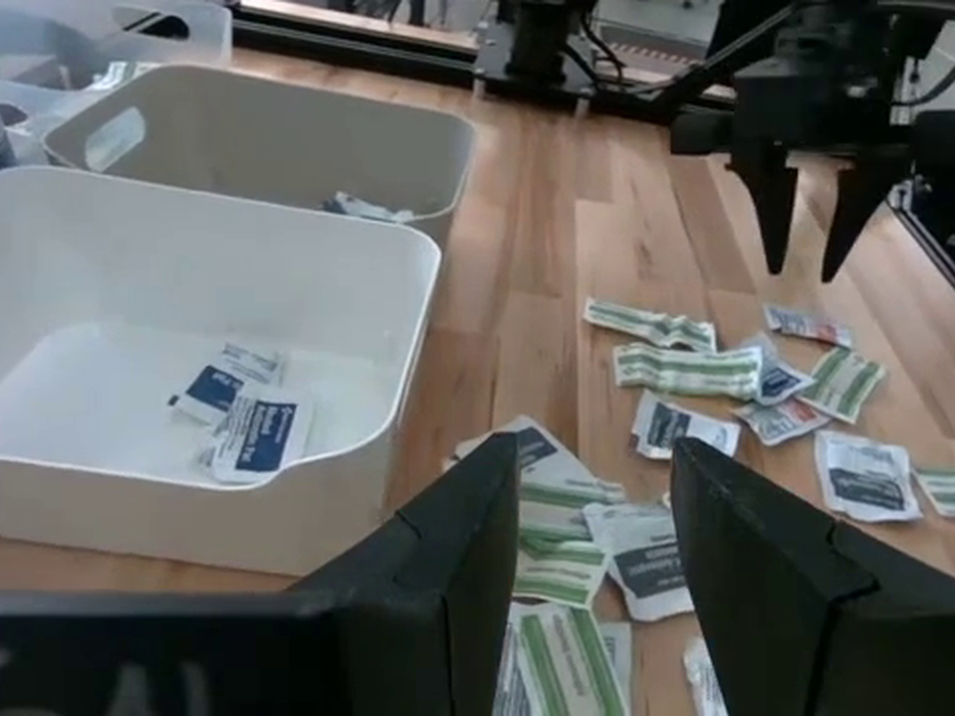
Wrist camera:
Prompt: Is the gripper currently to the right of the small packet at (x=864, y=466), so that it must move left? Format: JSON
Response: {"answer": false}

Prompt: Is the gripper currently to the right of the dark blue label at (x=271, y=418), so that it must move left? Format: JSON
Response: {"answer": true}

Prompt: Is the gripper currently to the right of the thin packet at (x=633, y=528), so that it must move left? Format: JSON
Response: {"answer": false}

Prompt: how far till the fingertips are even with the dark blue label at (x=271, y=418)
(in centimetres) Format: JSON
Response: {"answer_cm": 16.2}

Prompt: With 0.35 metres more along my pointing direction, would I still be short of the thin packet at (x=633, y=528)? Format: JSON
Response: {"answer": false}

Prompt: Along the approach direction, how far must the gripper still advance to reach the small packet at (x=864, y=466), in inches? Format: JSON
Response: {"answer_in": 8.0}

